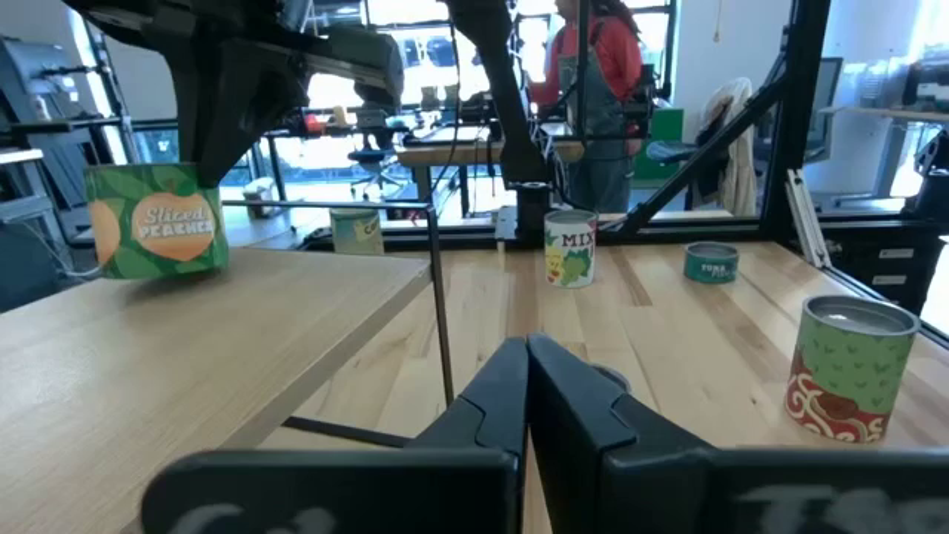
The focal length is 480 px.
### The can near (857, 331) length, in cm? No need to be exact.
Roughly 10 cm.

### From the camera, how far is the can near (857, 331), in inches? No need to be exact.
It's about 12 in away.

